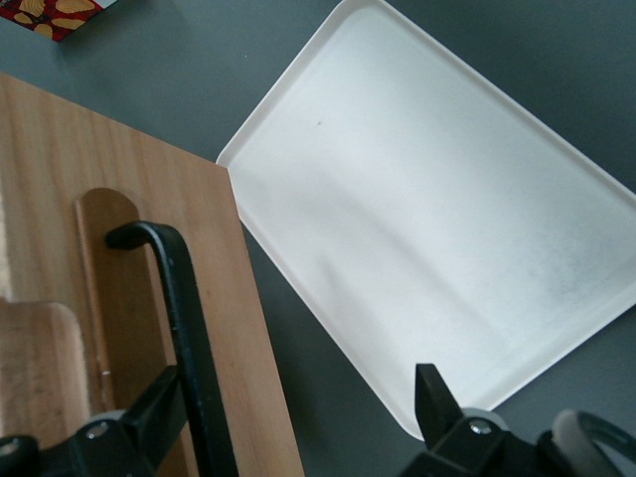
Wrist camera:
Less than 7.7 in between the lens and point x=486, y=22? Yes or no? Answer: no
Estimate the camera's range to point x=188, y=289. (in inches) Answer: 5.6 in
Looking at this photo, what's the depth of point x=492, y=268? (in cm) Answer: 33.4 cm
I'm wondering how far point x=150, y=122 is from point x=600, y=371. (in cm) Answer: 56.7 cm
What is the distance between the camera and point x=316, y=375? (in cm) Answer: 39.9 cm
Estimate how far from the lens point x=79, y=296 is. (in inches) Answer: 5.8 in
